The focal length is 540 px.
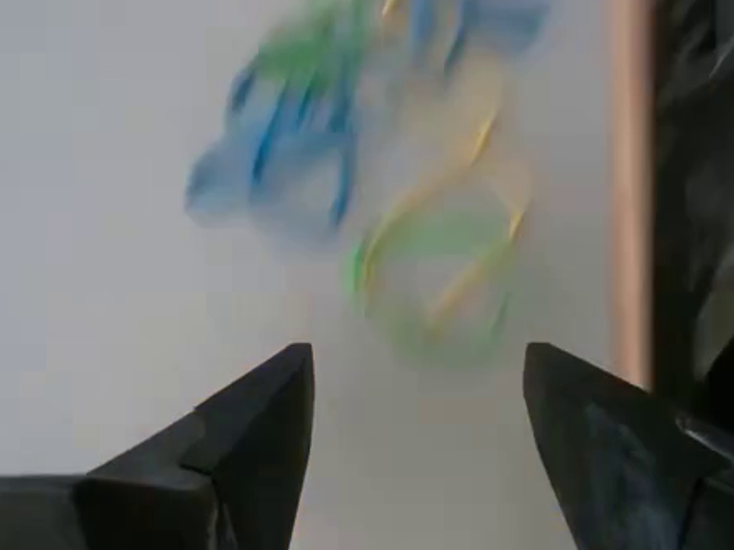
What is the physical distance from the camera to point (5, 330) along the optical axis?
207 millimetres

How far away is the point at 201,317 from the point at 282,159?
7.0 centimetres

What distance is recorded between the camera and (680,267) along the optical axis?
0.214 m

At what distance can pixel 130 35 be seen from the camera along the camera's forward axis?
8.49 inches

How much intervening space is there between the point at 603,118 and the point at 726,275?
0.080 meters

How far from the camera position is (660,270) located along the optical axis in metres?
0.215

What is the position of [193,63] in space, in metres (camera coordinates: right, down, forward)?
(-0.070, -0.085, 0.216)

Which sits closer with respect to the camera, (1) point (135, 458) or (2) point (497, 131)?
(1) point (135, 458)

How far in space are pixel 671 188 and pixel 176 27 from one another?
0.692 feet

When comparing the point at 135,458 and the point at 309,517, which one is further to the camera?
the point at 309,517

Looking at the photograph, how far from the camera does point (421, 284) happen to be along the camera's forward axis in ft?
0.701

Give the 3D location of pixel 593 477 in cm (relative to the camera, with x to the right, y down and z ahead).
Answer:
(3.4, 3.0, 7.9)

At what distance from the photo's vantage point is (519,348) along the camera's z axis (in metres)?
0.214

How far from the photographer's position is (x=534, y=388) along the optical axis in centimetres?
10.1

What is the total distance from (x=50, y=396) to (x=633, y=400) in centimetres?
20.8

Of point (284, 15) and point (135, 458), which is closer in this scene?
point (135, 458)

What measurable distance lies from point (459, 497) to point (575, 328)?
0.268 feet

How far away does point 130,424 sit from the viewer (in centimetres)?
20.6

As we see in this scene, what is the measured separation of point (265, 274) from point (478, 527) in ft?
0.427

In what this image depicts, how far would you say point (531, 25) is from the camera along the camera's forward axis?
0.729ft

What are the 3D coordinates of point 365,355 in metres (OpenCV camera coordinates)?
(-0.001, 0.032, 0.212)
